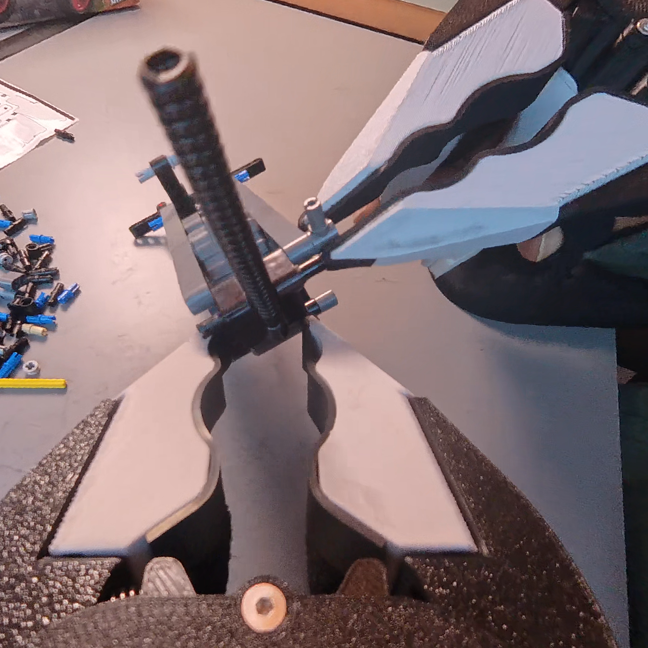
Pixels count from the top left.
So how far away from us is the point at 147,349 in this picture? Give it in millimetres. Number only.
215

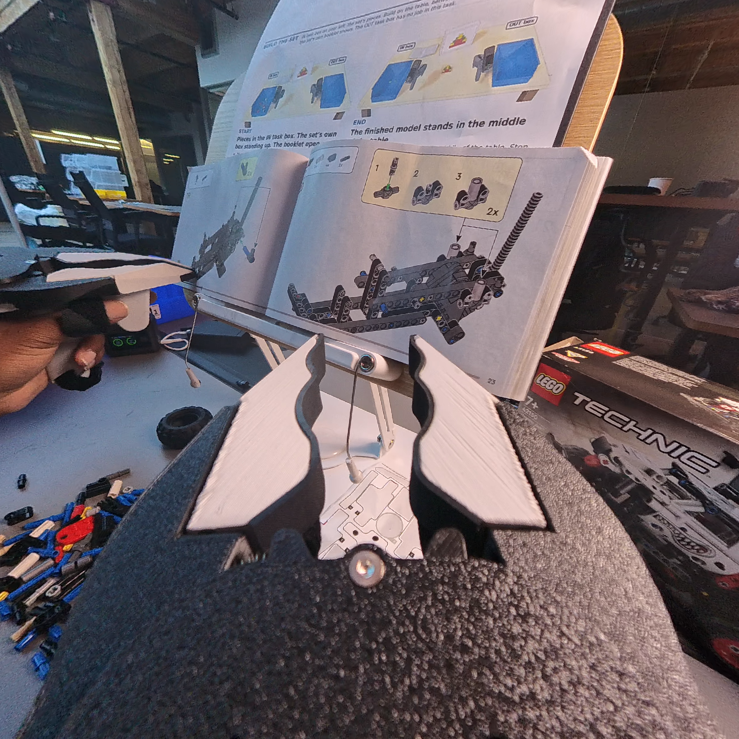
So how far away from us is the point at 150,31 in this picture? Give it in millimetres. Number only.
4491

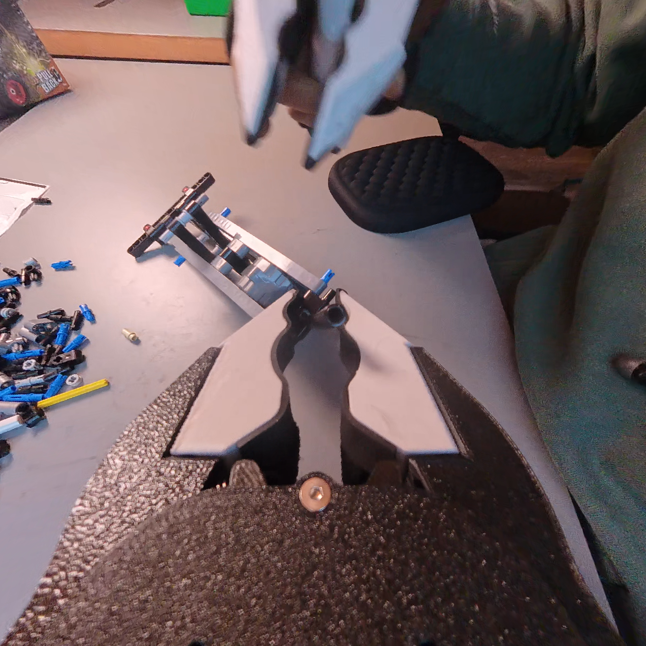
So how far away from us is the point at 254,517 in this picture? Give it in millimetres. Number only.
49

